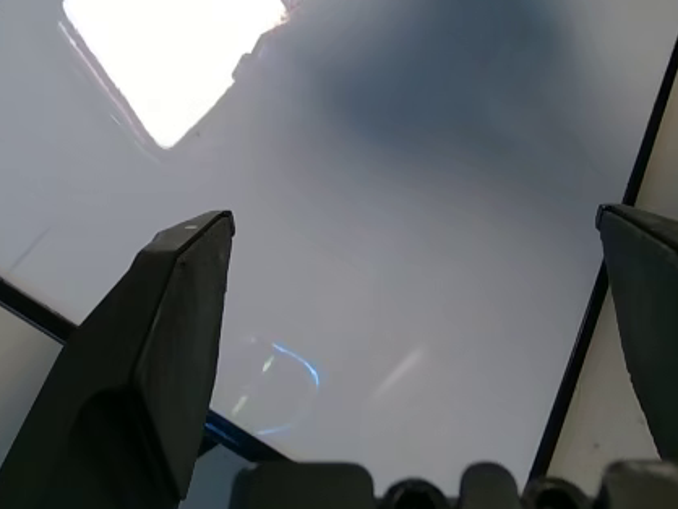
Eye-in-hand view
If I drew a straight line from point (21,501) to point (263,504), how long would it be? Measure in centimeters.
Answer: 2.6cm
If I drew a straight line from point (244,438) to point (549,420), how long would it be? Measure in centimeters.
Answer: 9.4cm
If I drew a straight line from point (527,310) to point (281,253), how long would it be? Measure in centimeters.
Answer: 8.3cm
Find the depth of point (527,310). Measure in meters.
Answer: 0.210m
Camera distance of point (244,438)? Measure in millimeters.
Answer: 177mm
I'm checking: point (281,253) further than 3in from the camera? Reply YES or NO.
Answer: YES
